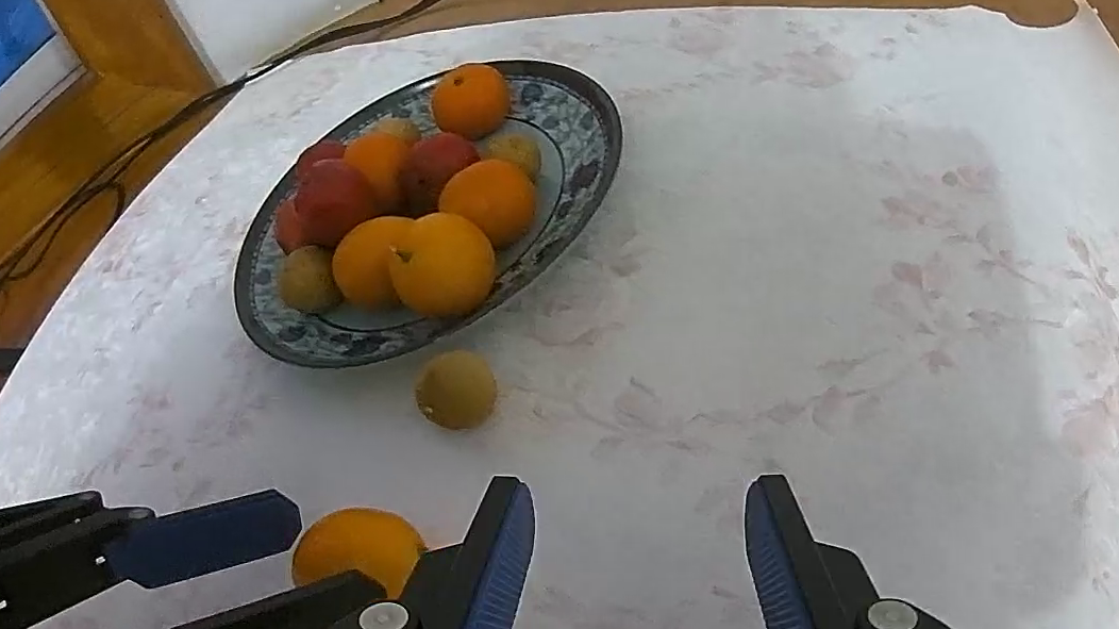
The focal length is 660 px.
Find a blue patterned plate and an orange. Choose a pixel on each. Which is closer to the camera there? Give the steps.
Blue patterned plate: pixel (562, 108), depth ≈ 27.5 cm
Orange: pixel (443, 261), depth ≈ 19.2 cm
Compare the depths: 19.2 < 27.5
Closer: orange
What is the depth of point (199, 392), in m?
0.237
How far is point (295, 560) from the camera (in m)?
0.155
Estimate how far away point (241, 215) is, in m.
0.310
